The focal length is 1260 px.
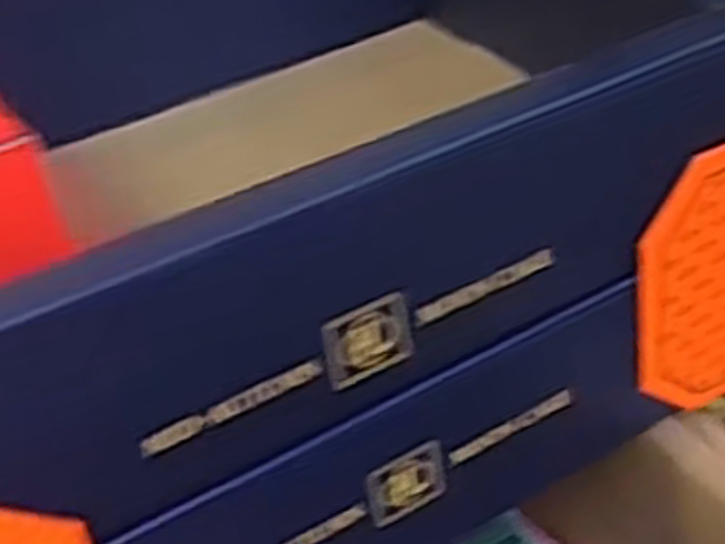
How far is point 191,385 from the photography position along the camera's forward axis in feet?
1.246

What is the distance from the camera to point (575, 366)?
0.462 metres

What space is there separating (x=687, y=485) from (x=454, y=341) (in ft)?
0.433

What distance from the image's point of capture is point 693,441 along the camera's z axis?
49.4 cm

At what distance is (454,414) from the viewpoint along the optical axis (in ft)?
1.439

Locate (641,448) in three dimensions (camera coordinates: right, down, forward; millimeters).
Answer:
(116, 74, 513)

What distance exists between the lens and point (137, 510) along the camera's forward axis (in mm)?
382

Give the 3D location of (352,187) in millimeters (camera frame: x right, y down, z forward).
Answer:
(-2, -25, 386)

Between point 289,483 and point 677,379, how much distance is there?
0.169 m

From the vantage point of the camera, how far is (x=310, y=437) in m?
0.407

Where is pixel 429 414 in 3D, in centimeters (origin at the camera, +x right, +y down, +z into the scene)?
(2.3, 4.9, 43.2)

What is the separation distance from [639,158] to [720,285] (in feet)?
0.246

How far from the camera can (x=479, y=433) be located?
44.9cm

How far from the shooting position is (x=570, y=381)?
0.465 metres

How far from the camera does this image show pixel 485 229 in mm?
411
